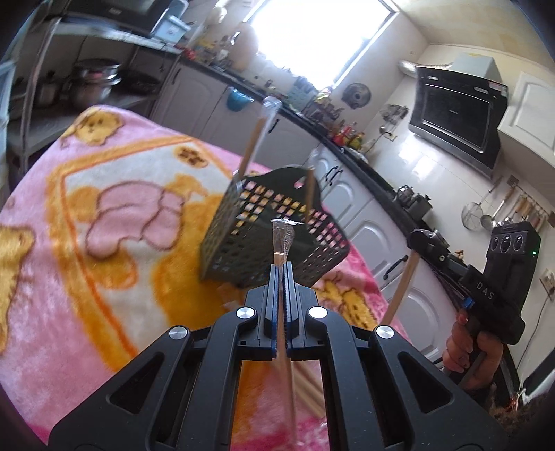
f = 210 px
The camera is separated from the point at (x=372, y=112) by one hundred ninety-three centimetres.
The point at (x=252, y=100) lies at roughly one hundred twenty-seven centimetres from the camera.
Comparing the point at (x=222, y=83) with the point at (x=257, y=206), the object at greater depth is the point at (x=222, y=83).
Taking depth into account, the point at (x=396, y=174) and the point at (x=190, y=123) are one hundred sixty-four centimetres apart.
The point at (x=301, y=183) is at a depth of twenty-nine centimetres.
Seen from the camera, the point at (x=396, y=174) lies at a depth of one hundred fifty-two centimetres.
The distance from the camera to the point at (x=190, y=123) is one hundred thirty-six centimetres.
